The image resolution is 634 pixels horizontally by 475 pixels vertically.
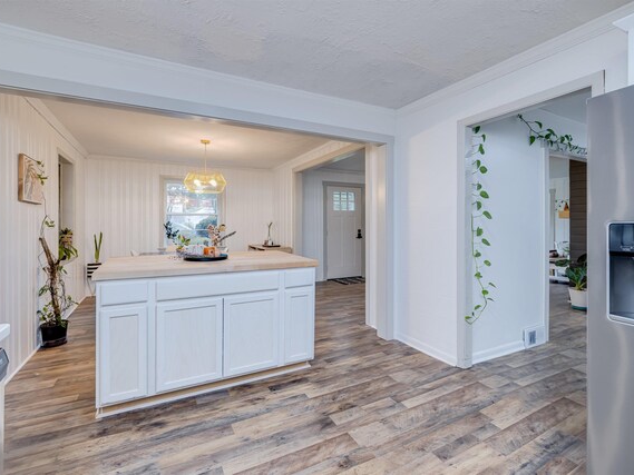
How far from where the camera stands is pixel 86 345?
3.06 meters

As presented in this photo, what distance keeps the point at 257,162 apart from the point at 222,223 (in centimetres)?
139

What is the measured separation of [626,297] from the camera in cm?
141

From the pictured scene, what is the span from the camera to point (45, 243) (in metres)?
3.02

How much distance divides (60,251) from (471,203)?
4440 millimetres

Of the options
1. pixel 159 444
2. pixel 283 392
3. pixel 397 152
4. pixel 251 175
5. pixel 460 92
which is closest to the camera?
pixel 159 444

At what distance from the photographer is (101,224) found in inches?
202

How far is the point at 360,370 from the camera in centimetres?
265

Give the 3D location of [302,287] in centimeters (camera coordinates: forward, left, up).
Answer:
(259, 13, -43)

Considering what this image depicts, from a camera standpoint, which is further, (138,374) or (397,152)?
(397,152)

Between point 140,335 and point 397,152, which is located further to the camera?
point 397,152

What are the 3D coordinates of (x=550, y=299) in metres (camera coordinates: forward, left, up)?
(5.15, -3.80, -1.02)

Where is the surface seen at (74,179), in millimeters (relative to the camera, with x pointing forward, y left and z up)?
(4320, 3549, 845)

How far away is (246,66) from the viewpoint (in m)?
2.35

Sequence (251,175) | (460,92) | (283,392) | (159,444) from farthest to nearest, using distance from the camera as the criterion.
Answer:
(251,175) > (460,92) > (283,392) > (159,444)

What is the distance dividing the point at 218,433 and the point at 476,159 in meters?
2.93

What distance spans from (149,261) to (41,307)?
1.83 meters

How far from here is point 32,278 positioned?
9.34 ft

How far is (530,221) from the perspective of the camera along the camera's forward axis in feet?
10.5

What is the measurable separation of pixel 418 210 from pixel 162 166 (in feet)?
15.5

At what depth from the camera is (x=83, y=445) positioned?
5.51 ft

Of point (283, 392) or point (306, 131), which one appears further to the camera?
point (306, 131)

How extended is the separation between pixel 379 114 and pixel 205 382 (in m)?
2.99
